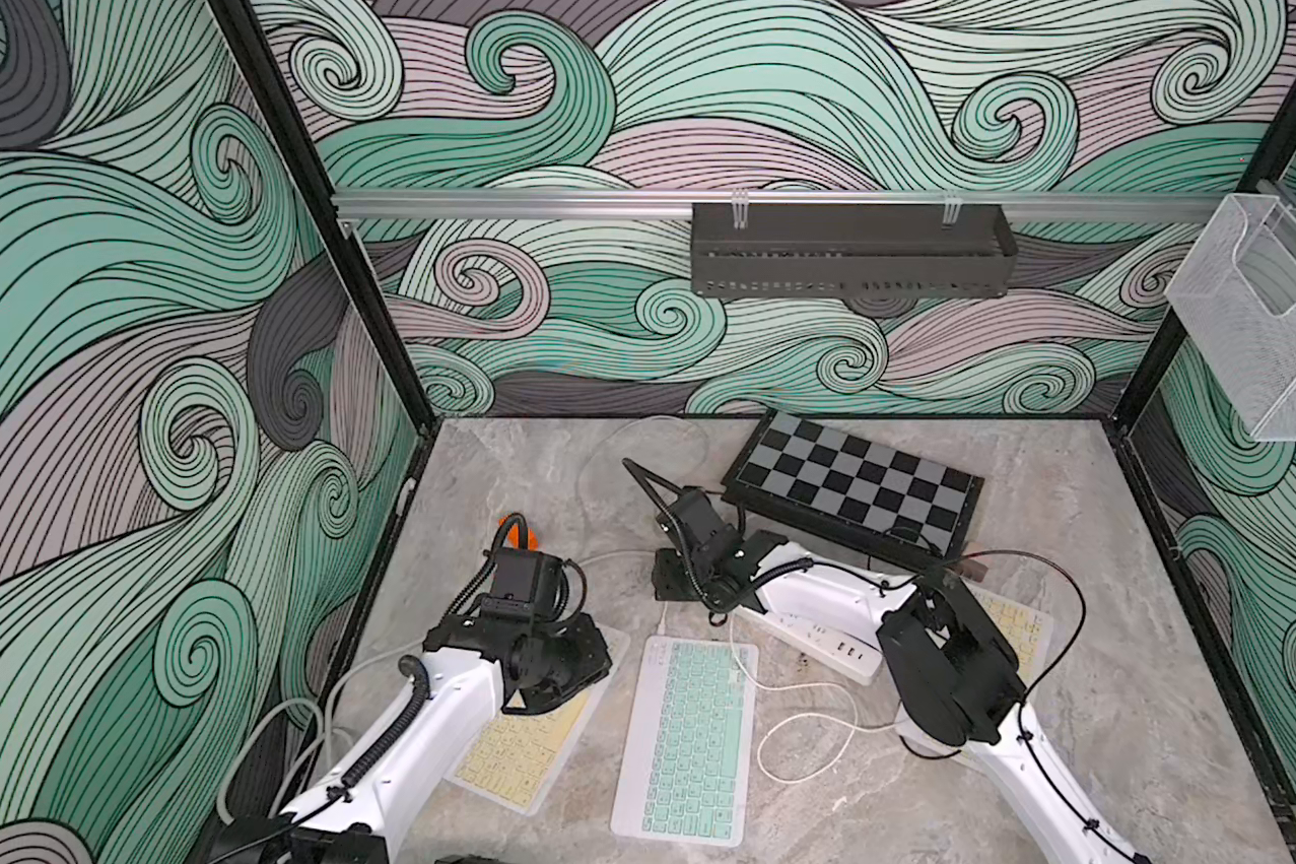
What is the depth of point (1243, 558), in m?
0.999
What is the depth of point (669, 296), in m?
1.113
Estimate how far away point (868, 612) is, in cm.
64.1
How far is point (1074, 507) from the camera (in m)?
1.121
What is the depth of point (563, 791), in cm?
85.4
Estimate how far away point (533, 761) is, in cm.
87.0
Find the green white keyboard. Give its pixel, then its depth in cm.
(685, 777), 85.5 cm
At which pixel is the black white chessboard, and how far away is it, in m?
(792, 467), 1.121 m
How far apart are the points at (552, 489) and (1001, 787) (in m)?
0.769
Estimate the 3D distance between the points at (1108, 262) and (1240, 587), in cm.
48.9
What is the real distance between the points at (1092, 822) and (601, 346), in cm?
91.8
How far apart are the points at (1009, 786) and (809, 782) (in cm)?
28.0
